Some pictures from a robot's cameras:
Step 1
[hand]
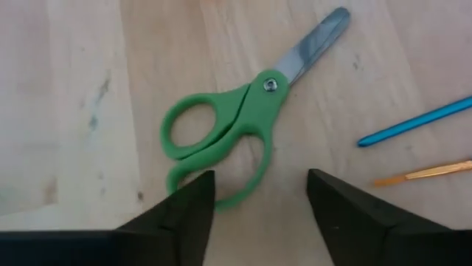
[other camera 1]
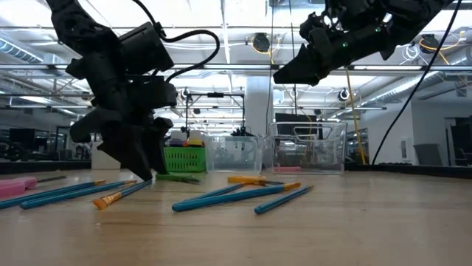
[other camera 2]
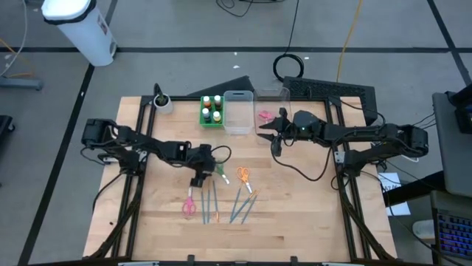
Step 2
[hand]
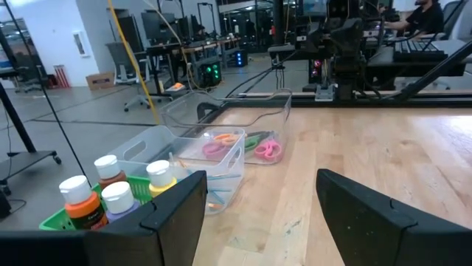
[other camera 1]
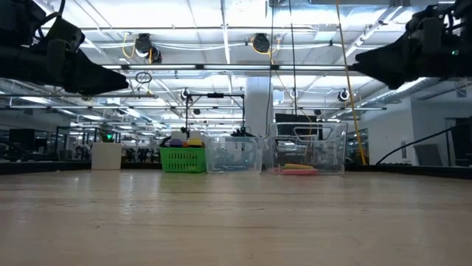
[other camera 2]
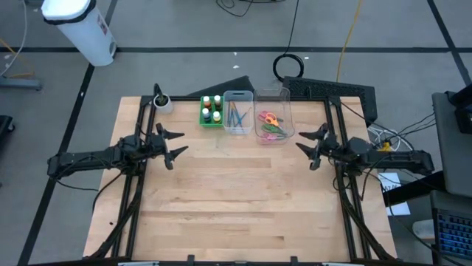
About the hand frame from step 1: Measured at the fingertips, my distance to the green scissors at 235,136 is 0.022m.
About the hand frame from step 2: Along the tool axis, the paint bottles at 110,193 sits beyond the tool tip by 0.108m.
